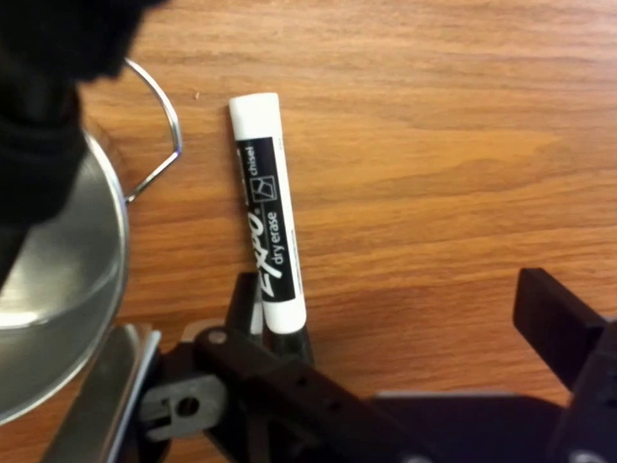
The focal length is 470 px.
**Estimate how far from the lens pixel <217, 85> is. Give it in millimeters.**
177

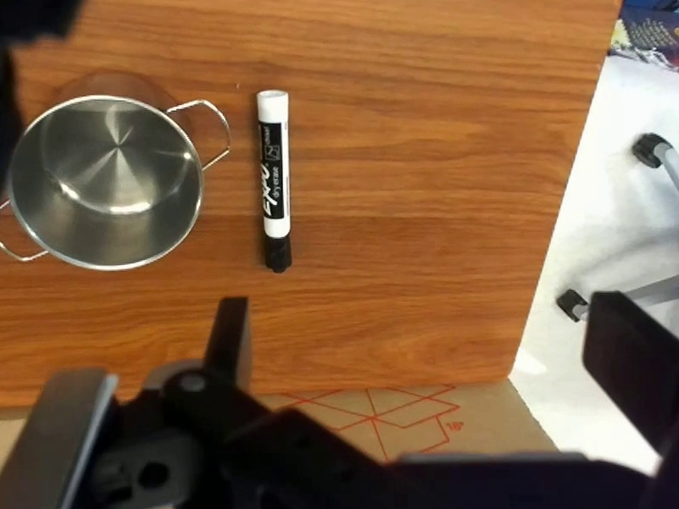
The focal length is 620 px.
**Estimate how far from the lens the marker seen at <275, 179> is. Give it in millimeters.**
376

